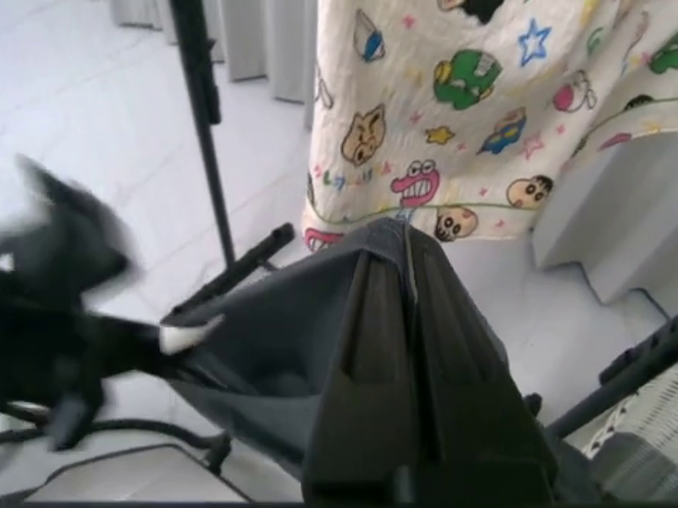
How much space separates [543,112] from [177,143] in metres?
1.234

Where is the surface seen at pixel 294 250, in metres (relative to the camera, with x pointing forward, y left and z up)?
(1.184, 0.112, 0.009)

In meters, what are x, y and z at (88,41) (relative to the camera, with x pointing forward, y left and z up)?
(1.695, 0.913, 0.776)

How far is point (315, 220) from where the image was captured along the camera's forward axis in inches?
14.63

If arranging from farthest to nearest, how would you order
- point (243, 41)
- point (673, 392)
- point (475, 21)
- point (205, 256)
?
point (243, 41) > point (205, 256) > point (673, 392) > point (475, 21)

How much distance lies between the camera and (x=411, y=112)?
345 mm

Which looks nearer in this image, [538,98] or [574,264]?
[538,98]

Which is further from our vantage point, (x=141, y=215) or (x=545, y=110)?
(x=141, y=215)

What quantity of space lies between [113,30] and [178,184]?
0.888 meters

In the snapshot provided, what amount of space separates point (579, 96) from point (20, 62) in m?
1.829

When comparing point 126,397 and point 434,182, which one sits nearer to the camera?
point 434,182

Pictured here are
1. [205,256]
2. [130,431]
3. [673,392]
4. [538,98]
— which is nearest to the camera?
[538,98]

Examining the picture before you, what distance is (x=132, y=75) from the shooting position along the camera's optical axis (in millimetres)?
1595

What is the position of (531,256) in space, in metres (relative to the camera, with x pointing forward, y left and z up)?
(1.236, -0.533, -0.006)

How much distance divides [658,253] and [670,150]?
0.801 ft

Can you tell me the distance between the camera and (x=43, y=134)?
1.377 metres

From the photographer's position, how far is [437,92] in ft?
1.103

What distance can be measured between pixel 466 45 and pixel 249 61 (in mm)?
1412

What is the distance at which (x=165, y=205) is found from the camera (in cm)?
125.2

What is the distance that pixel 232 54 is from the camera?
1.548 m

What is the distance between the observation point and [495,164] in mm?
426

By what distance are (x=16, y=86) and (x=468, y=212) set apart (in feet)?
5.398

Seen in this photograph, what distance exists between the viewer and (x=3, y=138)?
4.443 ft
